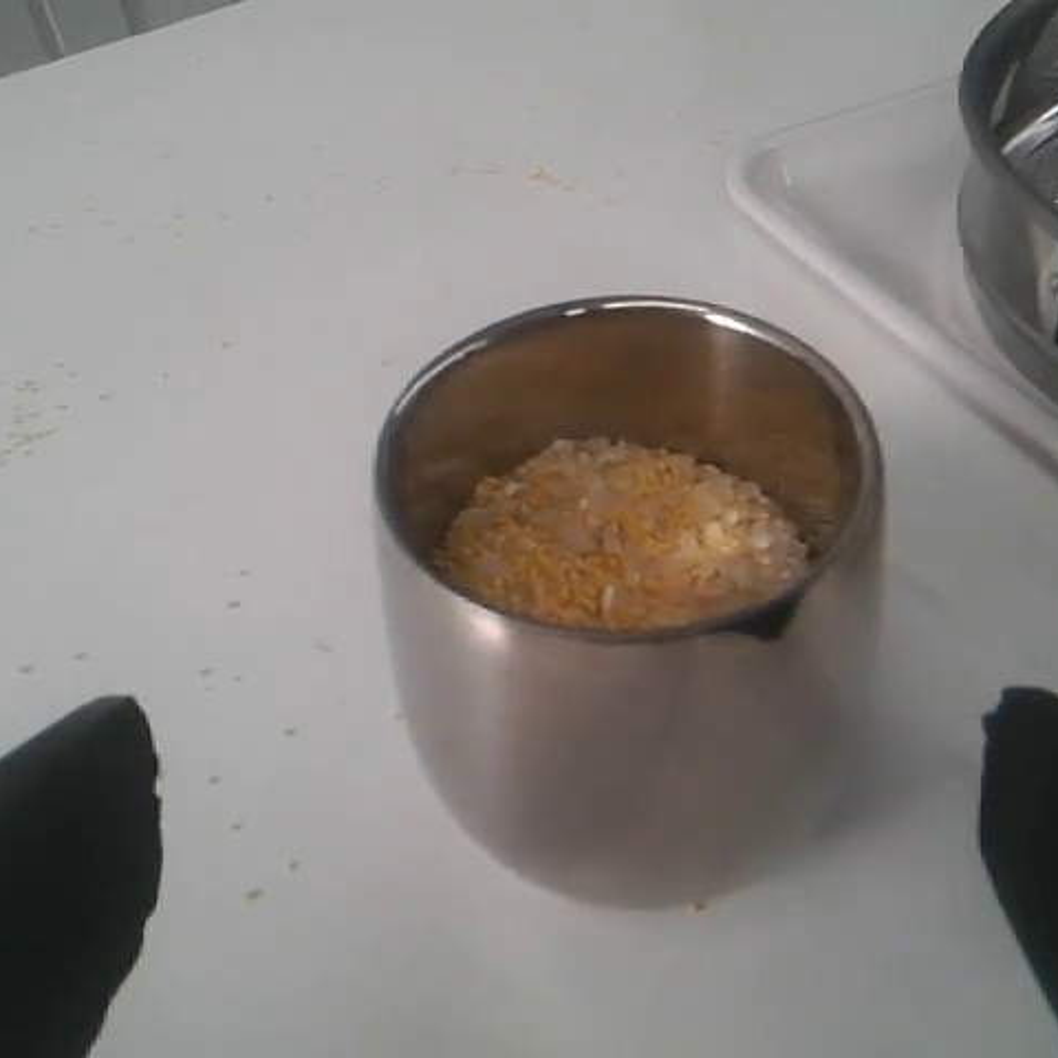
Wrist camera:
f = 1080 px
Do you know how wide the cup at column 633, row 770 is?
Options: 7 cm | 4 cm
7 cm
Which is closer to where the photo was taken from, the white tray at column 854, row 188 or the cup at column 633, row 770?
Options: the cup | the white tray
the cup
Please estimate how far the white tray at column 854, row 188 lies from the cup at column 633, row 770.
Options: 47 cm | 24 cm
24 cm
